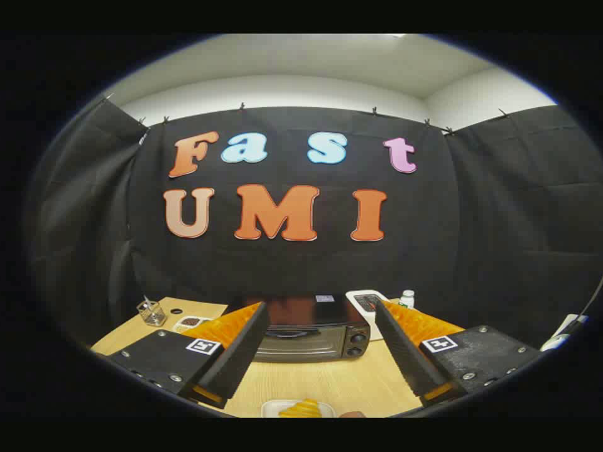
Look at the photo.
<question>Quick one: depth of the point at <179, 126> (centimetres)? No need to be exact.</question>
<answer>approx. 89 centimetres</answer>
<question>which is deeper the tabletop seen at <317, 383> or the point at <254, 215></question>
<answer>the point at <254, 215></answer>
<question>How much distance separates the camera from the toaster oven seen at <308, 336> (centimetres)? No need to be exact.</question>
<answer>approx. 39 centimetres</answer>
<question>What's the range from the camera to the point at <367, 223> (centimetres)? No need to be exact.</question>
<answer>approx. 90 centimetres</answer>
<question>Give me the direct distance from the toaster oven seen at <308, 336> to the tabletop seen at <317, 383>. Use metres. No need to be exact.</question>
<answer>approx. 0.16 metres</answer>
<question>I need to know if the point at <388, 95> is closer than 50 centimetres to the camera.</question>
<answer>nope</answer>
